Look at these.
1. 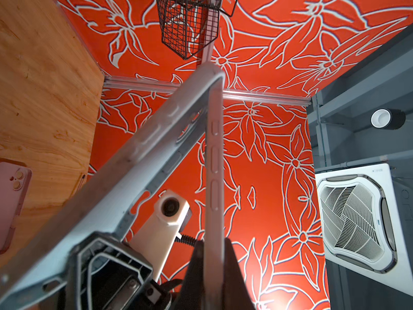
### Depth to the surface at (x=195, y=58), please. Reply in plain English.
The depth is 0.623 metres.

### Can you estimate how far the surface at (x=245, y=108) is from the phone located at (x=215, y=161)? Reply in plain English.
~0.788 metres

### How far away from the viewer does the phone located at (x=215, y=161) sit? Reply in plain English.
I'd estimate 0.079 metres.

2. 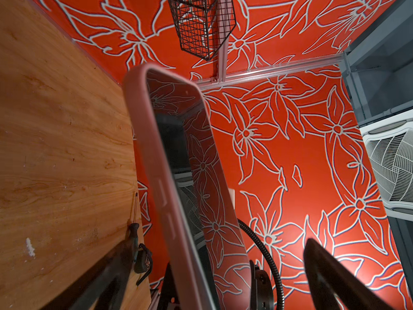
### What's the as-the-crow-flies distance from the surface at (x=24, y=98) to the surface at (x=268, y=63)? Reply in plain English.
I'd say 0.749 metres.

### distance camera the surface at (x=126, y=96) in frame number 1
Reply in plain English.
It's roughly 0.755 metres from the lens.

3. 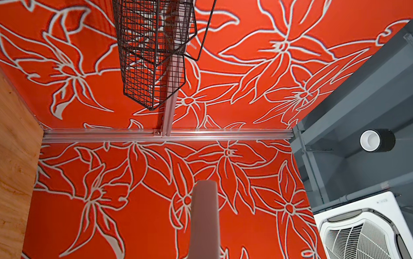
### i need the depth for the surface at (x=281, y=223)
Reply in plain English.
I'd say 0.800 metres.

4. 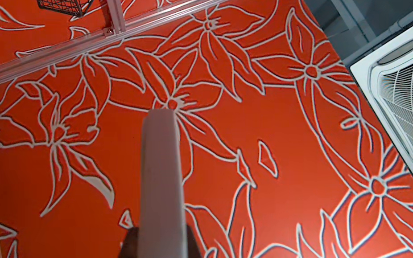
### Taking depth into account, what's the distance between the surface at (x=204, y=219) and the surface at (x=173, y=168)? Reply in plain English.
Around 0.698 metres.

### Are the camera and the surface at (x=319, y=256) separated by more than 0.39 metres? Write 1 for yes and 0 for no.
1

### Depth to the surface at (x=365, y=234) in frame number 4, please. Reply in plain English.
Looks like 0.810 metres.

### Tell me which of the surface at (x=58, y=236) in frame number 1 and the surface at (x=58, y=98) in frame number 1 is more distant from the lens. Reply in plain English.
That would be the surface at (x=58, y=98) in frame number 1.

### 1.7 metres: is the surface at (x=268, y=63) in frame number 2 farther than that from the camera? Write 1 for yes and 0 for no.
0

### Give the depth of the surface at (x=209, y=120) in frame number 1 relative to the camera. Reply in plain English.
It's roughly 0.083 metres from the lens.

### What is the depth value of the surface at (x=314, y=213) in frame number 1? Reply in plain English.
The camera is 0.758 metres from the surface at (x=314, y=213) in frame number 1.

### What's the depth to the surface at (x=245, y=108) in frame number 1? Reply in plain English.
The depth is 0.817 metres.

